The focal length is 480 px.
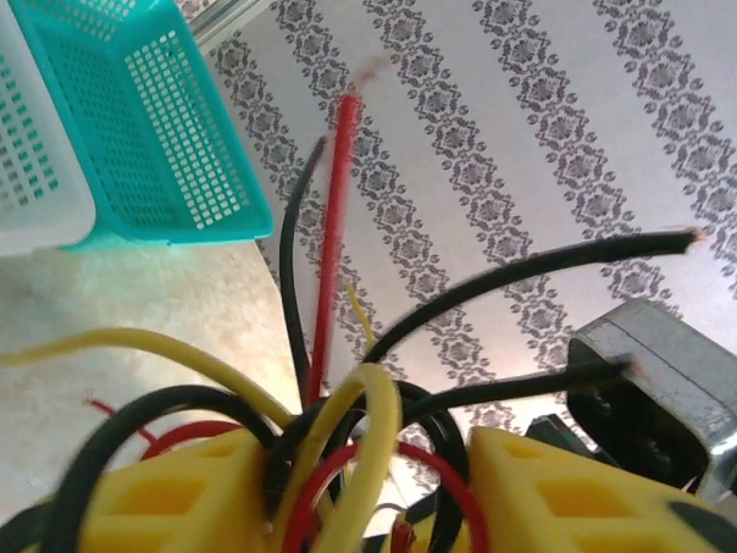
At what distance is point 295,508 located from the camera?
8.5 centimetres

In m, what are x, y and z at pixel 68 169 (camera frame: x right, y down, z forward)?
(-0.225, -0.081, 0.356)

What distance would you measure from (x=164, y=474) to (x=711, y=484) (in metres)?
0.116

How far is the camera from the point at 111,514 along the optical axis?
0.201 feet

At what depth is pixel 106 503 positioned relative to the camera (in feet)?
0.207

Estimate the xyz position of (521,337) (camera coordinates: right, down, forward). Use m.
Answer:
(0.231, 0.092, 0.725)

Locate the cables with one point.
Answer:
[382, 442]

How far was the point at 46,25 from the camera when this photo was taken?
53.5cm

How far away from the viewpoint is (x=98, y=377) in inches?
16.60

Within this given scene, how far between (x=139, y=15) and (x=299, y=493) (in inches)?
27.24

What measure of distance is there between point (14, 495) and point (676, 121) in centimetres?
79.4

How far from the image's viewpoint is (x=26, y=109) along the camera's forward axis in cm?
35.7

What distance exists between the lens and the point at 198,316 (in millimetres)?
570

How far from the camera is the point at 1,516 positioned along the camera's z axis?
0.318 m

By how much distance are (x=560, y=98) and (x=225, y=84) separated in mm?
536

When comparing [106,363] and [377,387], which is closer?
[377,387]

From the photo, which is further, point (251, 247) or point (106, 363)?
point (251, 247)

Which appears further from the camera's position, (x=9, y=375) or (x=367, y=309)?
(x=367, y=309)
